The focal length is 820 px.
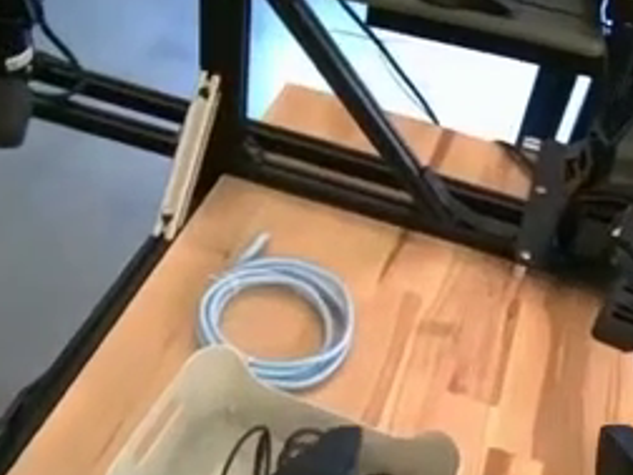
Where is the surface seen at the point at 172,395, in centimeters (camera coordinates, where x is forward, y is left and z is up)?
(54.6, 9.4, -10.5)

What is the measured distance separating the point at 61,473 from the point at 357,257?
32.7 centimetres

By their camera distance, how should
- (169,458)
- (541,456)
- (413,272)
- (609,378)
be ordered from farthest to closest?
1. (413,272)
2. (609,378)
3. (541,456)
4. (169,458)

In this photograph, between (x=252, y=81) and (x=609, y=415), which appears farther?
(x=252, y=81)

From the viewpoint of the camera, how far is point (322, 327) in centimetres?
70.0

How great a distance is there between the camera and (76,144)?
229.1 centimetres

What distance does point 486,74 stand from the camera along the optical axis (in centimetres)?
244.1

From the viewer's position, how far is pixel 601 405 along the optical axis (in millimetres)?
661

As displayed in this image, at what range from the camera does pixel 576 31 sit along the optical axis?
101.2 centimetres

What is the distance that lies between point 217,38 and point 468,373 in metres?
0.365

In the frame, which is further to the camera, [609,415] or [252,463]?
[609,415]

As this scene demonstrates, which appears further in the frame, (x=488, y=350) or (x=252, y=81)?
(x=252, y=81)

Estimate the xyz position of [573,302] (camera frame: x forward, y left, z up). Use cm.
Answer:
(75.1, -24.6, -6.2)

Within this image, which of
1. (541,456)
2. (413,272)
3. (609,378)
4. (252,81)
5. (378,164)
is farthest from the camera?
(252,81)

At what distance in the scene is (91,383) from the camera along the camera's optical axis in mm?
639

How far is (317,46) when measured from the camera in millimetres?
720

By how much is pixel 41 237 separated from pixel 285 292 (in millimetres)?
1420

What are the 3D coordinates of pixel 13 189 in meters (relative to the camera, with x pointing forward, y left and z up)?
(2.134, 0.738, 0.111)

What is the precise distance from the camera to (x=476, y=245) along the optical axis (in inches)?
31.37

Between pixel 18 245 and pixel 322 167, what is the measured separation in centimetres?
132.9

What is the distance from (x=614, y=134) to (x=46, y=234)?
1612 millimetres

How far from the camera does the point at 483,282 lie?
0.762 meters

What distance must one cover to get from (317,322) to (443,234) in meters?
0.177
